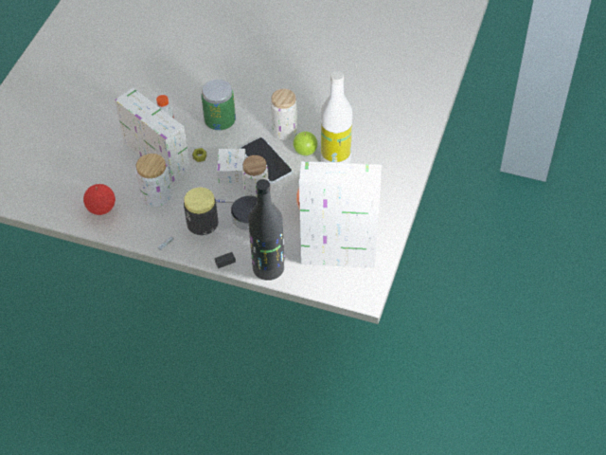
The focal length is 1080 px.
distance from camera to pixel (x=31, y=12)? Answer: 4.46 metres
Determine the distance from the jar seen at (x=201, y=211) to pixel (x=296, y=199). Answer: 0.24 metres
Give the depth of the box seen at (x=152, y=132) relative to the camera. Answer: 2.61 metres
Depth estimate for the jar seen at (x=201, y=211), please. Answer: 2.53 metres
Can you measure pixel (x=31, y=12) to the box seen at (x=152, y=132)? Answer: 2.11 metres
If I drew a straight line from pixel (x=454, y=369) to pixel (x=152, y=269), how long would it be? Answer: 1.06 metres
